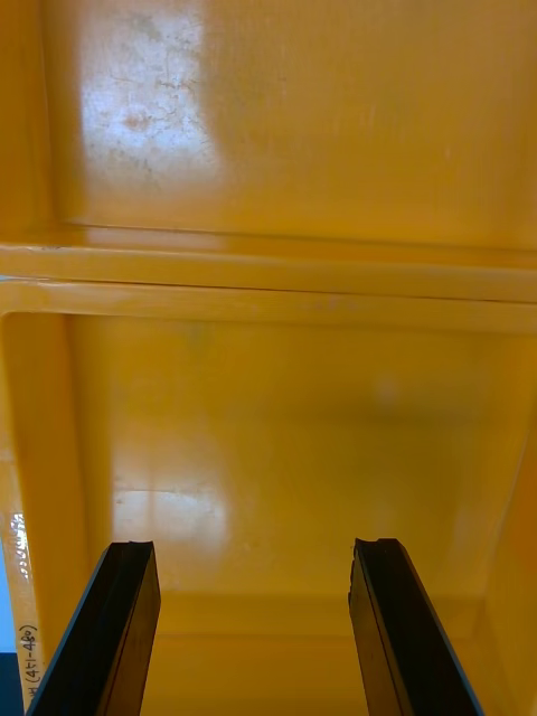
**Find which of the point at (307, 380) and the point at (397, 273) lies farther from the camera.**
point at (307, 380)

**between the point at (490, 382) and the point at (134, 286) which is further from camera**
point at (490, 382)

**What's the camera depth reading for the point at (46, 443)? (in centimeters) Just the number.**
25.0

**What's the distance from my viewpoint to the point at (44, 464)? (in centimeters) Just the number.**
24.9

